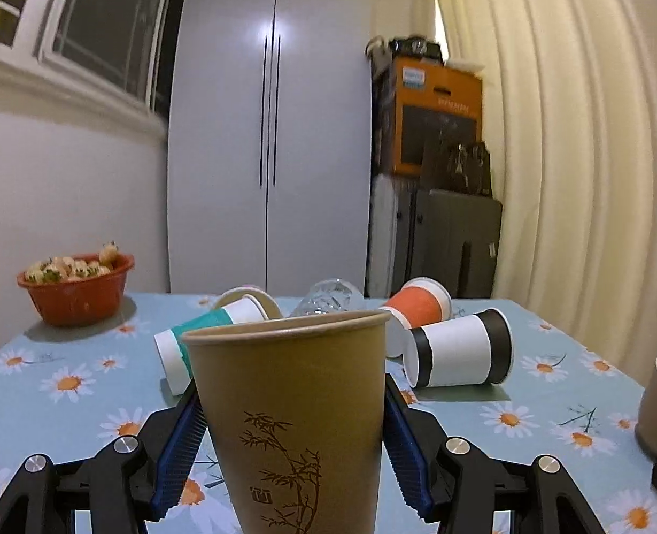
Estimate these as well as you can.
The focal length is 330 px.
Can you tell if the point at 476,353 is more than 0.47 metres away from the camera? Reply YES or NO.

NO

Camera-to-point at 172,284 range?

About 1.57 metres

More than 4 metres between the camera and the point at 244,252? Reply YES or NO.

NO

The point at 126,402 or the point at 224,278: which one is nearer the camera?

The point at 126,402

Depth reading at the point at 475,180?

About 1.17 metres

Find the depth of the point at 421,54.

About 1.21 metres

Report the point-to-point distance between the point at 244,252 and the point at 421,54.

About 1.27 metres

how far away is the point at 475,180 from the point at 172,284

About 1.49 metres

